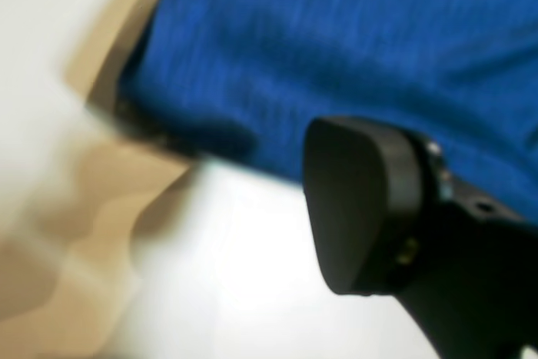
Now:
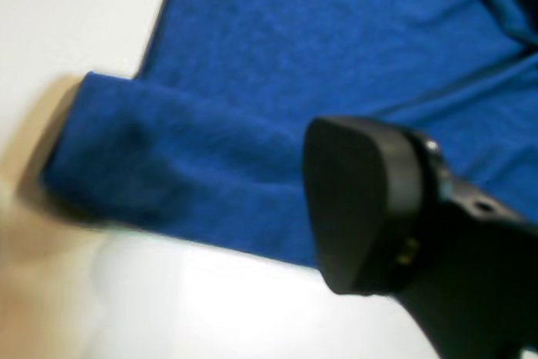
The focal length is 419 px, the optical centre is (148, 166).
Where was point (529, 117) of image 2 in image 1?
out of view
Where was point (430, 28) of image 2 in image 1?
out of view
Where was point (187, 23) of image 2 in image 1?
out of view
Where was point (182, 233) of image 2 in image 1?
[265, 164]
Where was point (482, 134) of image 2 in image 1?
out of view
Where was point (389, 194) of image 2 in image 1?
on the gripper
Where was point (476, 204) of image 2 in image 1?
on the gripper
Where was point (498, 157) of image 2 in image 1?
out of view
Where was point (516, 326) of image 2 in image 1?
on the gripper
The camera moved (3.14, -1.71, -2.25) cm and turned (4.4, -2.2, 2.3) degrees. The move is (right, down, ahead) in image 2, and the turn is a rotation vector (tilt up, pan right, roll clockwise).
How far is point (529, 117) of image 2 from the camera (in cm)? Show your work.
Same point in image 1: out of view, so can't triangulate
Depth by eye ≈ 24.7 cm
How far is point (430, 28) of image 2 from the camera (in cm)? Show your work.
Same point in image 1: out of view, so can't triangulate
Depth by eye ≈ 23.3 cm
